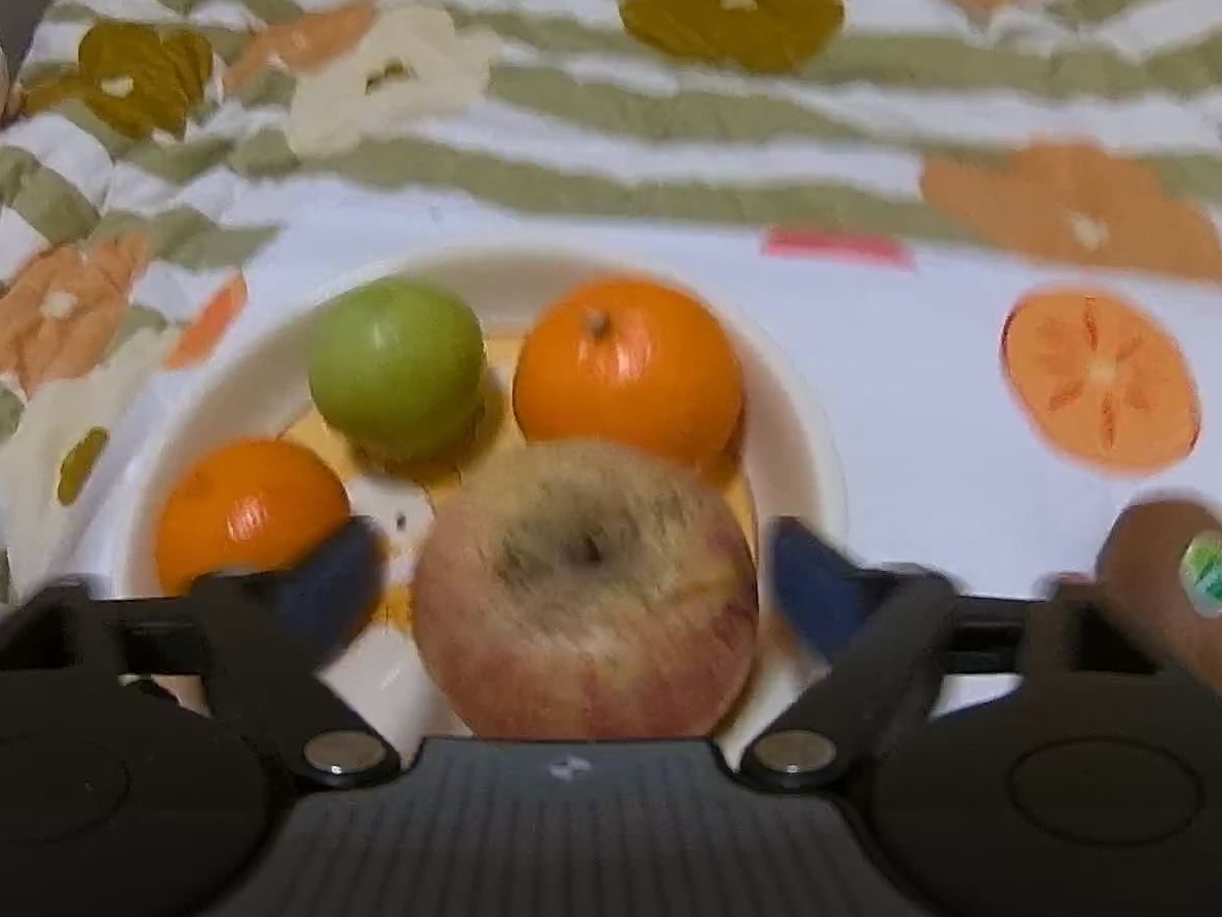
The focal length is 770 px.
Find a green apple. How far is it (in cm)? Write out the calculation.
Position in the image: (396, 367)
Edge pixels: (306, 356), (492, 398)
Size in the image = √((492 − 306)² + (398 − 356)²) = 191 px
Real size ≈ 5.6 cm
Distance = focal length × real size / size in the image = 770 × 5.6 / 191 = 22.6 cm
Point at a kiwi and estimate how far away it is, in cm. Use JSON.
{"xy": [1186, 594], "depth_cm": 13.4}
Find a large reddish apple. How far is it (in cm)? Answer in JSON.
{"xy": [586, 589], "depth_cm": 11.0}
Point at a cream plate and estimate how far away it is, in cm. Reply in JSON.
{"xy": [809, 426], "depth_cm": 19.1}
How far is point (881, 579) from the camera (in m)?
0.094
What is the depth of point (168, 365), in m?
0.283
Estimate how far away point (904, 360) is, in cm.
24.2
